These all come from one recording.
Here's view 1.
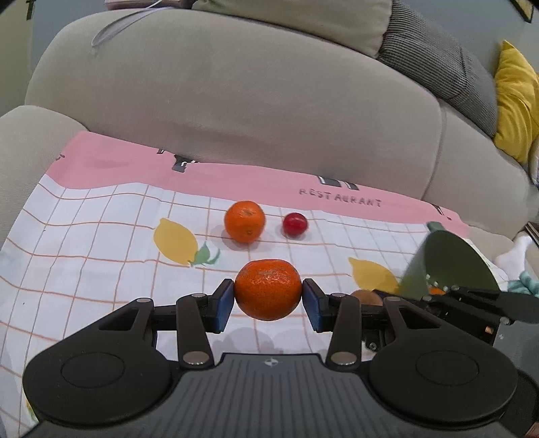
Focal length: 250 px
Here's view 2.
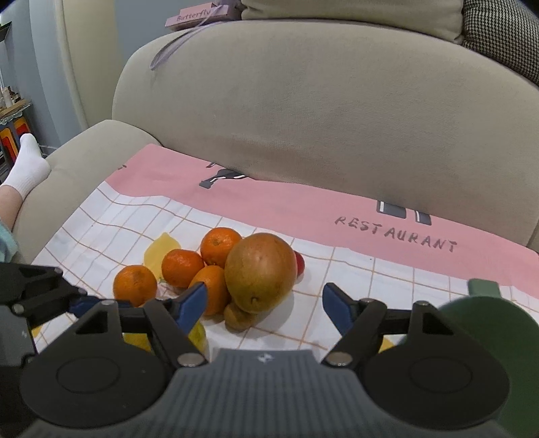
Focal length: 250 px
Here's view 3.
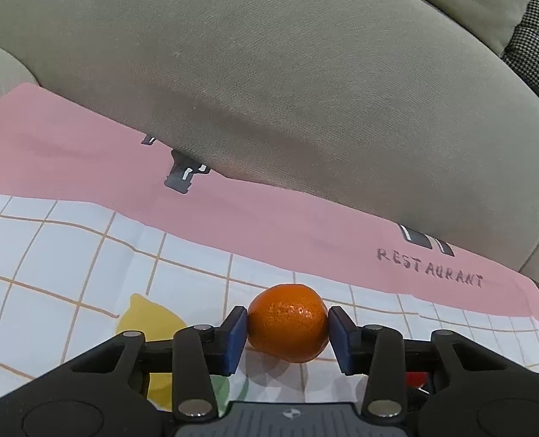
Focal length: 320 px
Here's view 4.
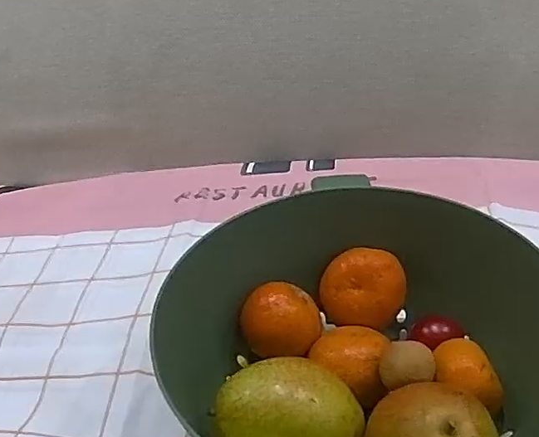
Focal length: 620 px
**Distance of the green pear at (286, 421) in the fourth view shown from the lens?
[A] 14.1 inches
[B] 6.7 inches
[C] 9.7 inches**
[C]

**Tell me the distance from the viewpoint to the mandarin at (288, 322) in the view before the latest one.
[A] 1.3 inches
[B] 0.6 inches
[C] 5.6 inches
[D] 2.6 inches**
[C]

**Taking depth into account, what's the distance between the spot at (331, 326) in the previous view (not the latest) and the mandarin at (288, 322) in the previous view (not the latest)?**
0.8 inches

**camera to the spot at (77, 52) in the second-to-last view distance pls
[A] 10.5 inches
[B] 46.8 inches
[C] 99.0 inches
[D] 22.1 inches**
[A]

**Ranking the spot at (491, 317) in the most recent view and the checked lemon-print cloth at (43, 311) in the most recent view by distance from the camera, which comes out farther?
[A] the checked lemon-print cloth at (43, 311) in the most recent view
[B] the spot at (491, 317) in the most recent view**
[A]

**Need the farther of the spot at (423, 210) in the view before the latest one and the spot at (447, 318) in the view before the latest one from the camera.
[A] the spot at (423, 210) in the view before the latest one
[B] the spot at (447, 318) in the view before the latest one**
[A]

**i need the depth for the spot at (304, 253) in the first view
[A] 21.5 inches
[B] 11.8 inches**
[B]

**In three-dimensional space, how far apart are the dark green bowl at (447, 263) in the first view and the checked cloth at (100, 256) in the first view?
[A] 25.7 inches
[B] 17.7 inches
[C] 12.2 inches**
[B]

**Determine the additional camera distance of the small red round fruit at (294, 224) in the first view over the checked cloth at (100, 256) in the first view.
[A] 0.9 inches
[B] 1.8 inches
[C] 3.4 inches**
[C]

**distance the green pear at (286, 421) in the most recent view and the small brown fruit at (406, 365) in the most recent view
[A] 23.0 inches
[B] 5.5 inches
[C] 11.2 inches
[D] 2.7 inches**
[D]

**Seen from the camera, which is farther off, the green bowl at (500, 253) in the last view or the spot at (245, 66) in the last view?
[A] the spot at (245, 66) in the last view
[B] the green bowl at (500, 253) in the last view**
[A]

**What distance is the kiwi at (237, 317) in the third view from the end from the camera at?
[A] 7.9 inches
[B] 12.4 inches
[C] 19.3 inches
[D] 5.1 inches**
[A]

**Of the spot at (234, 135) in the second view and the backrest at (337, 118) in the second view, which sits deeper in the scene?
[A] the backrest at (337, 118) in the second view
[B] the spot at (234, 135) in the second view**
[B]

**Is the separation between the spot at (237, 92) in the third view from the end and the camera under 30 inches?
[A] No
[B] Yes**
[B]

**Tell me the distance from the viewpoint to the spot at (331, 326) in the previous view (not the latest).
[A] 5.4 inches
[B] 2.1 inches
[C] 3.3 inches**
[A]

